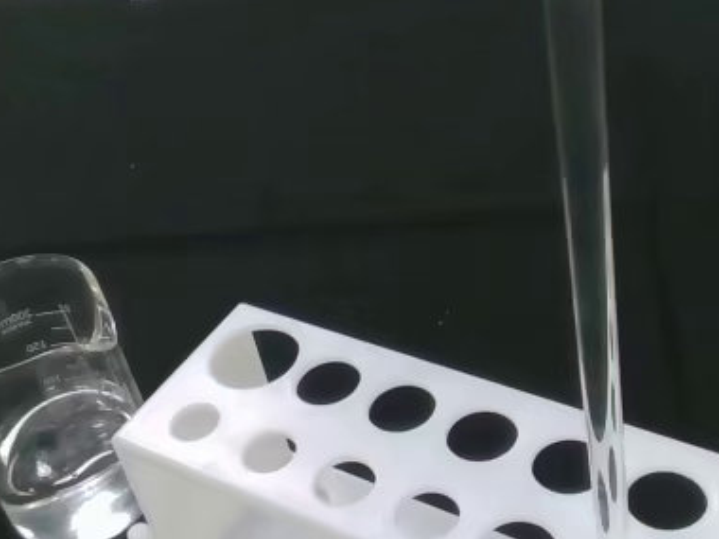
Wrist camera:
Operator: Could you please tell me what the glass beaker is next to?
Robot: The glass beaker is next to the white rack with round holes.
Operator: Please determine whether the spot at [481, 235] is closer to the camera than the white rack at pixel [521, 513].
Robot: No
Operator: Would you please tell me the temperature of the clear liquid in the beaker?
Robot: I'm sorry, but the temperature of the liquid can't be told from the photo.
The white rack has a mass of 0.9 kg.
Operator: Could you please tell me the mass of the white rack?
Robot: The white rack has a mass of 0.9 kg.
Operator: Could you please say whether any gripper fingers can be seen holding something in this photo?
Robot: No gripper fingers are visible in the photo, so nothing can be seen being held by them.
